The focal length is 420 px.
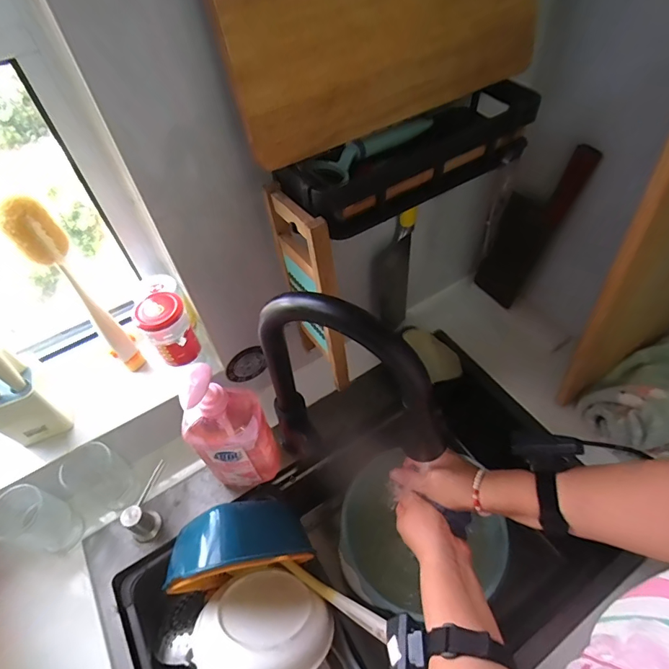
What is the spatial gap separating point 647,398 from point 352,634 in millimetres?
525

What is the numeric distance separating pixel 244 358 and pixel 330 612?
0.373 m

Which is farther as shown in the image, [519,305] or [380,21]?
[519,305]

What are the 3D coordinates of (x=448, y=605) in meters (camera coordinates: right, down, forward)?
(0.111, 0.266, 0.414)

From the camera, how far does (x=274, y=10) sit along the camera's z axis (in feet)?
1.058

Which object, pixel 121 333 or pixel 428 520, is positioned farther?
pixel 121 333

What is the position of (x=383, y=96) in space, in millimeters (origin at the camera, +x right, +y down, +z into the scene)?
(48, -235, 417)

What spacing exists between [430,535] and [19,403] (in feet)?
1.768

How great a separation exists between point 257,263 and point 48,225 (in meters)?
0.236

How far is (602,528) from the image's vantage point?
42.1 centimetres

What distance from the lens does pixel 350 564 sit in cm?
67.5

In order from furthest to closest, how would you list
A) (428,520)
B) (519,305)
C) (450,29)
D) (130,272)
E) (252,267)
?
(519,305)
(130,272)
(252,267)
(428,520)
(450,29)

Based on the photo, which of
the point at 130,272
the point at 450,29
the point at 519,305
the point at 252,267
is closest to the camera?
the point at 450,29

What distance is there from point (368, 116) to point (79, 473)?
612 mm

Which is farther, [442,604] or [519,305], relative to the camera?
[519,305]

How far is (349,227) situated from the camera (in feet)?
1.414

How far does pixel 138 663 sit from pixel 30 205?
56.1 cm

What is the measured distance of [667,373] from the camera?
0.672m

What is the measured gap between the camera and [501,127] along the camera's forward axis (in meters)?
0.461

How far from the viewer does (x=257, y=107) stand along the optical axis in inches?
13.92

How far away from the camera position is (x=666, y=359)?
2.270ft

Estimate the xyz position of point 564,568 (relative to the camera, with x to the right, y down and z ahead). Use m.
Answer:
(0.368, 0.374, 0.673)

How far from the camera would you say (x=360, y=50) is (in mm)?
376
